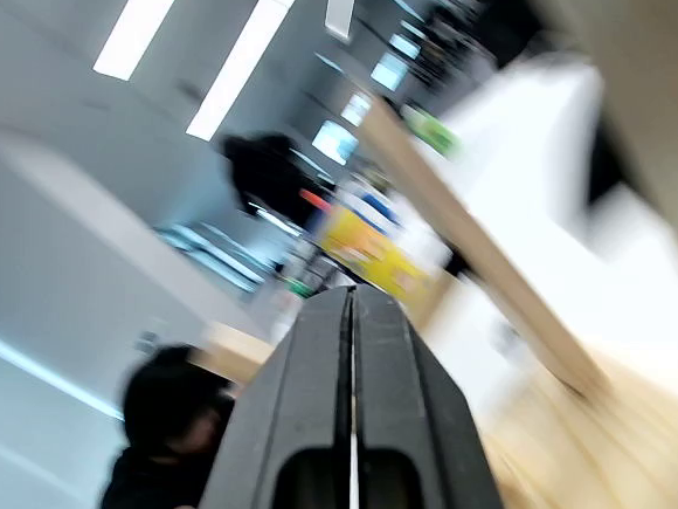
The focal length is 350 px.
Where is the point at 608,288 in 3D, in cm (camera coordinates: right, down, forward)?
(19.8, 2.5, 25.6)

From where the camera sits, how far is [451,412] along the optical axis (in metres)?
0.06

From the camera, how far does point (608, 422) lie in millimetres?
201

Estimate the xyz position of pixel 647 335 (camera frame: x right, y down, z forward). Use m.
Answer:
(0.192, 0.050, 0.214)

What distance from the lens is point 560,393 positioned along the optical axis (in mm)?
239

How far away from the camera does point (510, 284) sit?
0.18 m

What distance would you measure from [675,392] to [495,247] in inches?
5.09

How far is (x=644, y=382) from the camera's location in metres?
0.20

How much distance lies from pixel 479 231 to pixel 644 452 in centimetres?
14.8

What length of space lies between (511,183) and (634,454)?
1.205 feet

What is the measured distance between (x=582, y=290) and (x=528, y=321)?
0.408 ft

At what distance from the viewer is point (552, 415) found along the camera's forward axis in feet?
0.77

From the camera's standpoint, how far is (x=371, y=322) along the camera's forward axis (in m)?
0.07

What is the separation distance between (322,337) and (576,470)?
0.22 meters

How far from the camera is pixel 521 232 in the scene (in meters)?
0.40

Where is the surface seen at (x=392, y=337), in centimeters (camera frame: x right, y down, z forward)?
(1.1, 1.7, 6.9)

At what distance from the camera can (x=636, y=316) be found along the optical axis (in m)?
0.23
